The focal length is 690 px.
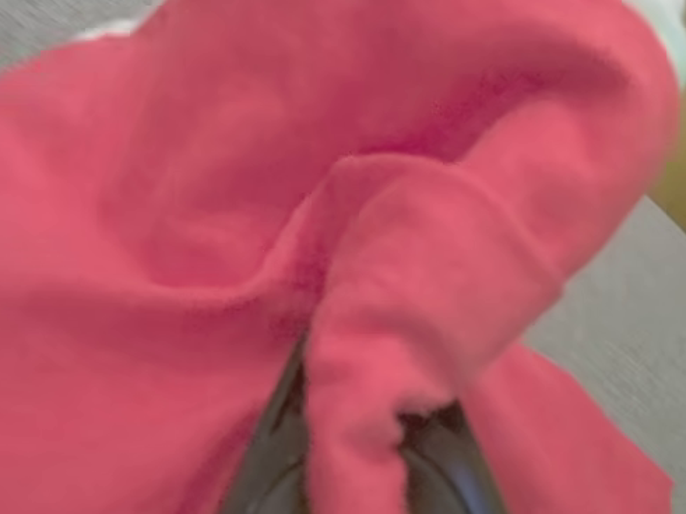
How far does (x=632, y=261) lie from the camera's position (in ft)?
1.13

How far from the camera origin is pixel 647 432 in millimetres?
289

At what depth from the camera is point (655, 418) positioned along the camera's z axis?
296mm

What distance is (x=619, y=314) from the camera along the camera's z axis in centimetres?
31.4

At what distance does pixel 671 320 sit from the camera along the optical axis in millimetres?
342

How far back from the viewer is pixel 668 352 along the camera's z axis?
327 millimetres
